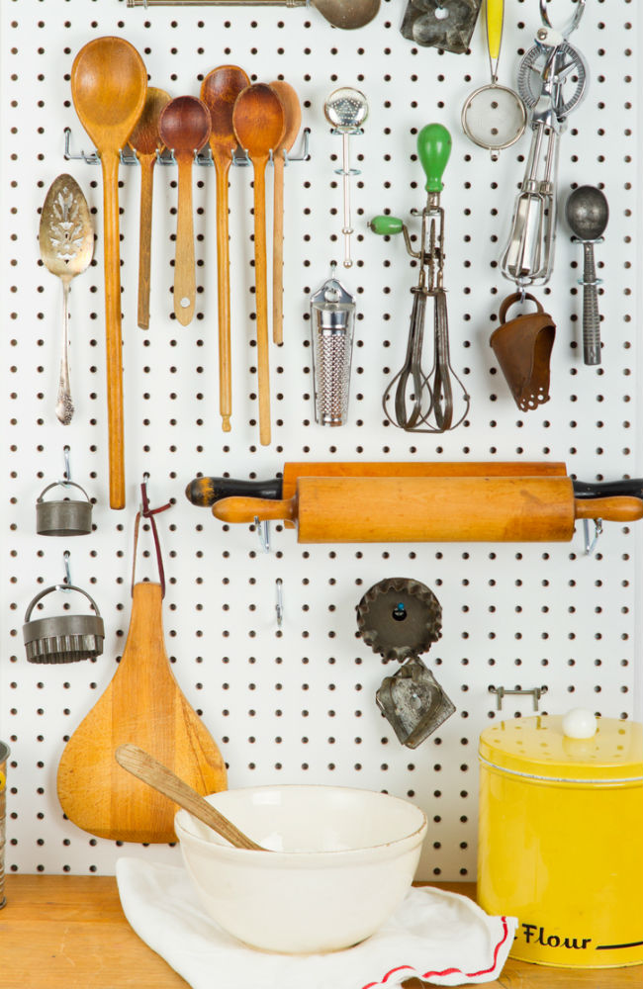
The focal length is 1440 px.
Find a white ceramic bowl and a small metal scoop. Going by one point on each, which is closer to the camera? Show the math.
White ceramic bowl: pixel (305, 864), depth ~ 117.7 cm
Small metal scoop: pixel (589, 235), depth ~ 138.1 cm
Comparison: 117.7 < 138.1
Closer to the camera: white ceramic bowl
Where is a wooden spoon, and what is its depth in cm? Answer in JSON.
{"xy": [111, 132], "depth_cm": 136.4}
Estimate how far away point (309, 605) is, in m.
1.419
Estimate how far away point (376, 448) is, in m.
1.417
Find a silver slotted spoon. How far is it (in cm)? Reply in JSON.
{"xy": [66, 262], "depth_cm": 139.2}
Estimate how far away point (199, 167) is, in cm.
139.6
